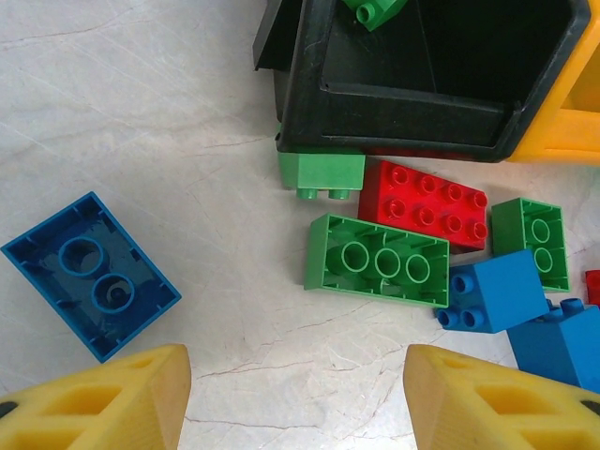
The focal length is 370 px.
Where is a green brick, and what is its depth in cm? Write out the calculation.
Location: (309, 173)
Endpoints: (281, 174), (363, 177)
Apparent size = √((363 - 281)² + (177 - 174)²) = 82 px
Physical size ≈ 3.7 cm
Distance from the camera = focal length · physical size / apparent size = 370 · 3.7 / 82 = 16.7 cm
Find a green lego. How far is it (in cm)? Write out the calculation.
Location: (357, 257)
Endpoints: (308, 250), (448, 269)
Apparent size = √((448 - 308)² + (269 - 250)²) = 141 px
Physical size ≈ 6.5 cm
Distance from the camera = focal length · physical size / apparent size = 370 · 6.5 / 141 = 17.1 cm
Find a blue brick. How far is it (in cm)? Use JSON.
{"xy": [555, 346], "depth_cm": 17.9}
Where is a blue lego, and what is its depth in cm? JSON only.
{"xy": [80, 258], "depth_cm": 13.4}
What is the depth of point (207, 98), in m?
0.17
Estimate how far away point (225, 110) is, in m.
0.17
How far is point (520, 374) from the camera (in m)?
0.07
